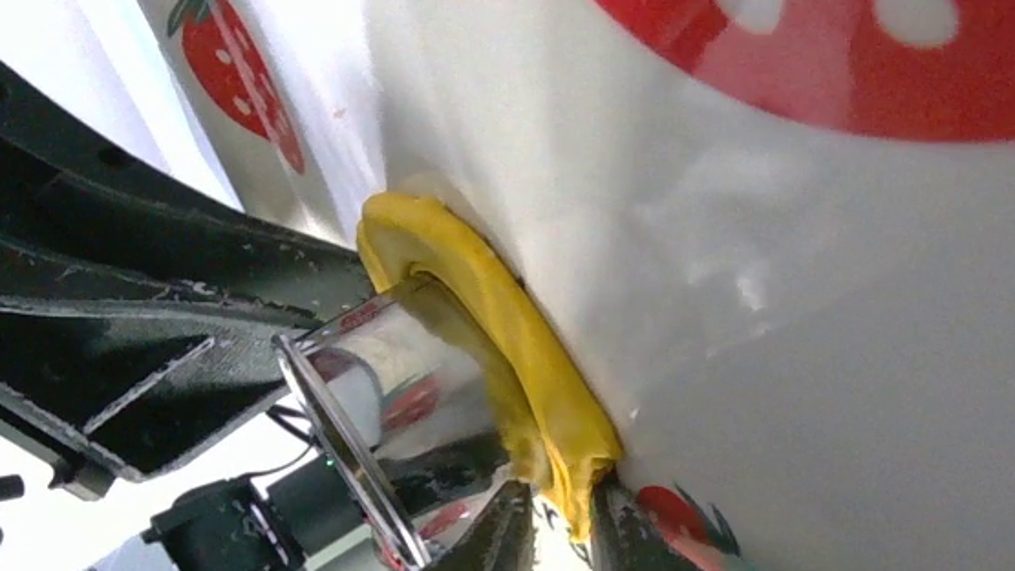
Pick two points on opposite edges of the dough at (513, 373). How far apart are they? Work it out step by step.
Actual span ≈ 7.0 cm
Edges: (380, 194), (595, 484)
Apparent span = √((595 - 380)² + (484 - 194)²) = 361 px
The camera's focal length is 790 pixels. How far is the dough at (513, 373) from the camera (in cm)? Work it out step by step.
Depth = focal length · actual span / apparent span = 790 · 7.0 / 361 = 15.3 cm
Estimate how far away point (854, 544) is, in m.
0.088
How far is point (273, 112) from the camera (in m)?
0.215
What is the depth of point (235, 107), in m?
0.230
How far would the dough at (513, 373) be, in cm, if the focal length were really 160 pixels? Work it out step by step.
Depth = focal length · actual span / apparent span = 160 · 7.0 / 361 = 3.1 cm
